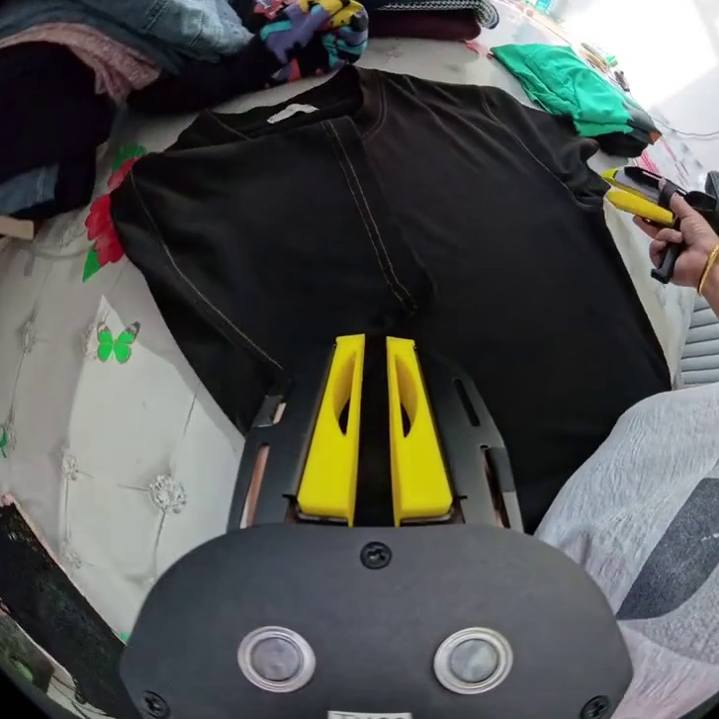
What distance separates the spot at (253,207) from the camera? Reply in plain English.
The spot at (253,207) sits about 21.9 cm away.
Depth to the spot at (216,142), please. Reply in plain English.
Looks like 20.9 cm.
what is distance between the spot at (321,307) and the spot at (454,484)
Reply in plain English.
Approximately 18.0 cm.
